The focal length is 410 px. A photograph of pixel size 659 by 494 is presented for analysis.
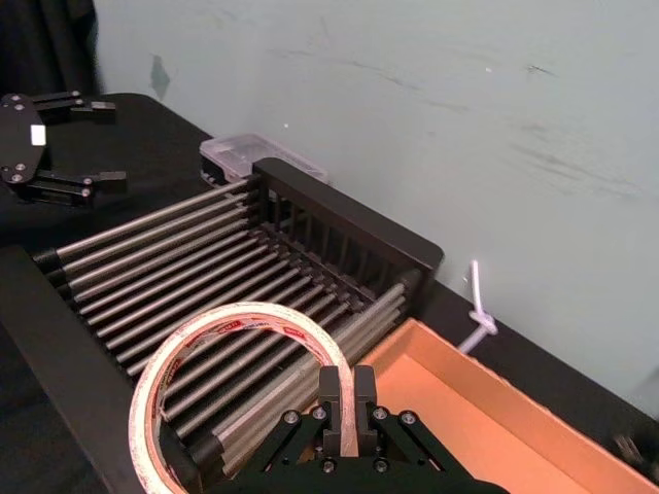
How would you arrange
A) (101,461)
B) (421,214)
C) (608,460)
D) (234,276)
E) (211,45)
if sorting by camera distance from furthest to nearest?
(211,45) > (421,214) > (234,276) > (608,460) > (101,461)

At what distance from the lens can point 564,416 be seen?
0.321 metres

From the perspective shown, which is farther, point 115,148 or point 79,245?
point 115,148

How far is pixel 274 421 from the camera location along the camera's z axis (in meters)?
0.235

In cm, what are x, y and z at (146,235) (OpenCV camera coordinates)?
(-15.9, -1.5, 34.7)

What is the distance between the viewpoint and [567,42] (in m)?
0.284

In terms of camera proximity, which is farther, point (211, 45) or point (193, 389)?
point (211, 45)

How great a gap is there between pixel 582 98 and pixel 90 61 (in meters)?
1.047

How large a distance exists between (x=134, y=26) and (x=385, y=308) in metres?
0.747

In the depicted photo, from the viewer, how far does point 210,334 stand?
0.191 meters

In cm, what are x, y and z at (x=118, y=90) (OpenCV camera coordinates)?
(-47.8, -36.6, 90.1)

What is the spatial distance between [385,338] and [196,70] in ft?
1.789

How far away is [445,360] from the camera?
32.3cm

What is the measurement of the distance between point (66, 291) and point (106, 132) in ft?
1.374

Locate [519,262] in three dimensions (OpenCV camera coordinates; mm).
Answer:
(172, 9, 371)

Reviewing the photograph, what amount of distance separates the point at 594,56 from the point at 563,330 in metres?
0.226

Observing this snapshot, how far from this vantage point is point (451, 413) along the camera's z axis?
31.1 cm

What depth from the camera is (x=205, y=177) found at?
1.765 feet

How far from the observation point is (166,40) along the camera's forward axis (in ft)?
2.211

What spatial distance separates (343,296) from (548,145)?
0.701ft

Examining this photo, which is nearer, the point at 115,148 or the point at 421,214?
the point at 421,214

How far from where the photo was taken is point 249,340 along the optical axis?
0.334 metres

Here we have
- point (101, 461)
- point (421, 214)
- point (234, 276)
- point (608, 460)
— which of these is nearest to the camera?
point (101, 461)
